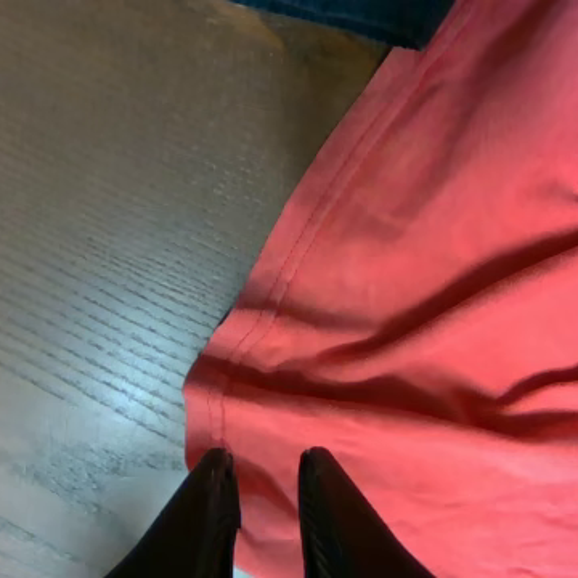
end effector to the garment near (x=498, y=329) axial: 135 mm
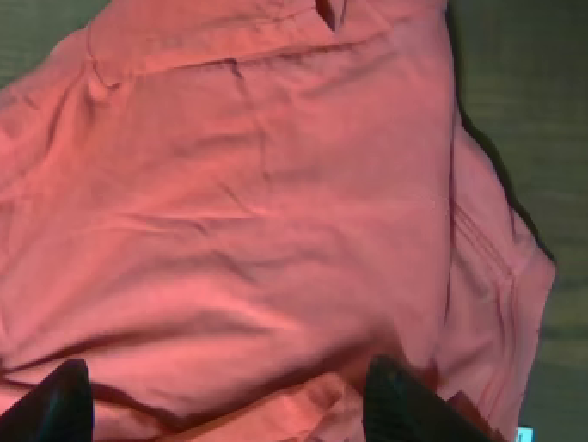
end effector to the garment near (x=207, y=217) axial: 209 mm
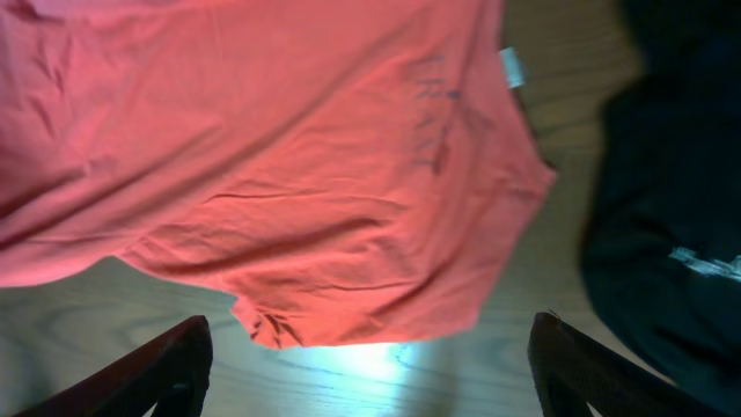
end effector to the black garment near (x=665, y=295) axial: 184 mm
